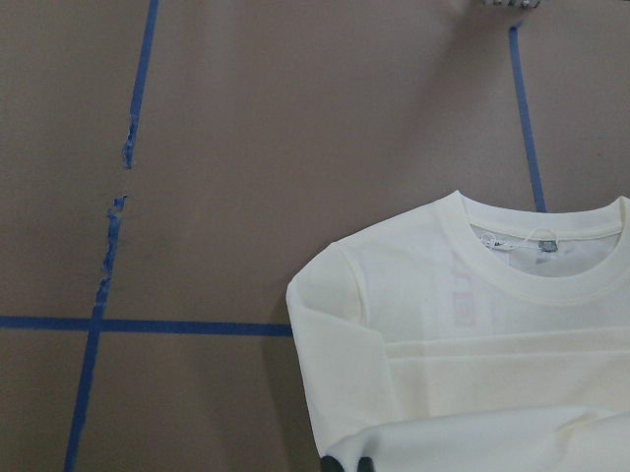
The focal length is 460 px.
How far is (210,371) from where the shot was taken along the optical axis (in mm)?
372

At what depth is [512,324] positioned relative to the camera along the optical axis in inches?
15.76

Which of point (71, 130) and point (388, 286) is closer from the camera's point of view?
point (388, 286)

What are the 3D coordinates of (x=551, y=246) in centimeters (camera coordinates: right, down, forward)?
(22.2, 0.7, 42.9)

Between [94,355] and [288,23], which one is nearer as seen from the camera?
[94,355]

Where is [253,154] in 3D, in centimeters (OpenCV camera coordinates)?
(-6.0, -8.1, 44.2)

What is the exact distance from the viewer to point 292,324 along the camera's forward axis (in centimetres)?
37.7

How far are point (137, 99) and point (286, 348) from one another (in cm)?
28.6

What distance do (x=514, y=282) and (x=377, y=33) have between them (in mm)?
301

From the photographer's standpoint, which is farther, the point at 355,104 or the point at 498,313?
the point at 355,104

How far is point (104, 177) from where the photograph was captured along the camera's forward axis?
1.390 feet

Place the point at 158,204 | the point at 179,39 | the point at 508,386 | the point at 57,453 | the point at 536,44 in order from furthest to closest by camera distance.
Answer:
the point at 536,44, the point at 179,39, the point at 158,204, the point at 508,386, the point at 57,453

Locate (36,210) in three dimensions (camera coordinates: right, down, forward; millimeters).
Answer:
(-249, -25, 408)

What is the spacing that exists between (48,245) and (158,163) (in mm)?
119

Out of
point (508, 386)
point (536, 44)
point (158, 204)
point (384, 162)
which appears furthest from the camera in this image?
point (536, 44)

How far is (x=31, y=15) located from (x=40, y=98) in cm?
11.0

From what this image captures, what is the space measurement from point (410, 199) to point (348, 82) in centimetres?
14.4

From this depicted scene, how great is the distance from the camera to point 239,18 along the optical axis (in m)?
0.497

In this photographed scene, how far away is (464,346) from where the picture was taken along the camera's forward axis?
1.282 feet

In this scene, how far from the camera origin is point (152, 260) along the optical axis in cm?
40.0

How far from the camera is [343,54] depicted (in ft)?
1.607

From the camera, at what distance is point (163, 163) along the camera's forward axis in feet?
1.418

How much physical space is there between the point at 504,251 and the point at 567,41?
27.7cm
